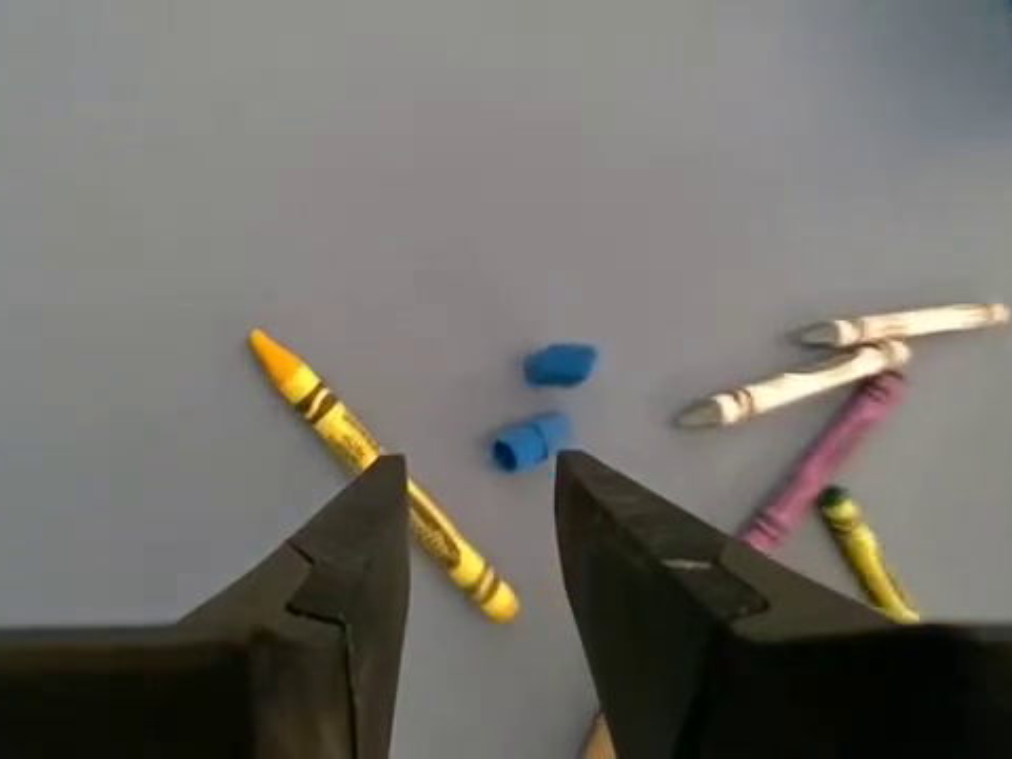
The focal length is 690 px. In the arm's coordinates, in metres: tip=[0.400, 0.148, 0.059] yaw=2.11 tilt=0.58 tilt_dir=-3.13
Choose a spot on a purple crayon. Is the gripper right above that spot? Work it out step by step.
Purple crayon: at (880, 393)
Where the gripper would land: (371, 483)
Gap right in the picture ≈ 0.167 m
Gap up in the picture ≈ 0.028 m
Picture right, in the arm's axes = (cos(yaw), sin(yaw)) = (cos(2.11), sin(2.11)) = (-0.513, 0.858)
Picture up, in the arm's axes = (-sin(yaw), cos(yaw)) = (-0.858, -0.513)
Move = gap right · picture right + gap up · picture up = 0.167 · (-0.513, 0.858) + 0.028 · (-0.858, -0.513) = (-0.110, 0.129) m
Goal = tip + move = (0.400, 0.148) + (-0.110, 0.129) = (0.290, 0.277) m
Length of the move = √((-0.110)² + 0.129²) = 0.170 m
Lined up (within 0.02 m)? 0.170 ≥ 0.02, so no
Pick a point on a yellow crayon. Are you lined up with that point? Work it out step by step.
Yellow crayon: at (302, 388)
Where the gripper would land: (371, 483)
Gap right in the picture ≈ -0.019 m
Gap up in the picture ≈ 0.022 m
Picture right, in the arm's axes = (cos(yaw), sin(yaw)) = (cos(2.11), sin(2.11)) = (-0.513, 0.858)
Picture up, in the arm's axes = (-sin(yaw), cos(yaw)) = (-0.858, -0.513)
Move = gap right · picture right + gap up · picture up = -0.019 · (-0.513, 0.858) + 0.022 · (-0.858, -0.513) = (-0.009, -0.028) m
Goal = tip + move = (0.400, 0.148) + (-0.009, -0.028) = (0.391, 0.120) m
Length of the move = √((-0.009)² + (-0.028)²) = 0.029 m
Lined up (within 0.02 m)? 0.029 ≥ 0.02, so no
